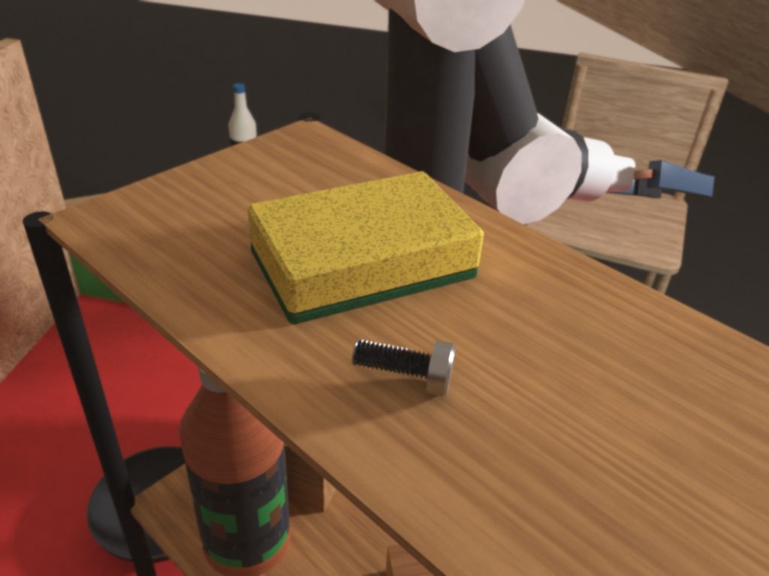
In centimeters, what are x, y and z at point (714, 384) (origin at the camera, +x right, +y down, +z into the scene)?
(14.7, 4.3, 31.4)

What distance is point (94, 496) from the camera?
0.820 meters

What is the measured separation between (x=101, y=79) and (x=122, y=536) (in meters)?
3.555

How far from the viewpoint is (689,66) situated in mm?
4355

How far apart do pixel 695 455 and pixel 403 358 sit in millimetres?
122

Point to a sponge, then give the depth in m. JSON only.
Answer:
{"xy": [362, 244], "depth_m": 0.335}

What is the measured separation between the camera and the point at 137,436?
94.5cm

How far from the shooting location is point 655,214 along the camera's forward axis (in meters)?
2.143

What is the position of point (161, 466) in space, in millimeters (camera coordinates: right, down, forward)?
(-278, 223, 881)

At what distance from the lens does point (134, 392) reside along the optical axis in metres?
1.005

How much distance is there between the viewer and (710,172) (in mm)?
3347

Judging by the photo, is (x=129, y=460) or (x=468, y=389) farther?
(x=129, y=460)

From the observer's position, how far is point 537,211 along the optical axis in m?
0.684

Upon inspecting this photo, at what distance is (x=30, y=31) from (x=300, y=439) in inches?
192.06

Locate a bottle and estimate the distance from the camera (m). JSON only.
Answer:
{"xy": [235, 483], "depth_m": 0.441}

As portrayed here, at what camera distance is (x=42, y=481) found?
882 mm

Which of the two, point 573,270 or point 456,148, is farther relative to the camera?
point 456,148

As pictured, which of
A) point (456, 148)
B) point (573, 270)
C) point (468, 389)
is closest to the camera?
point (468, 389)

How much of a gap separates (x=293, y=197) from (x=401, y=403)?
0.422 feet
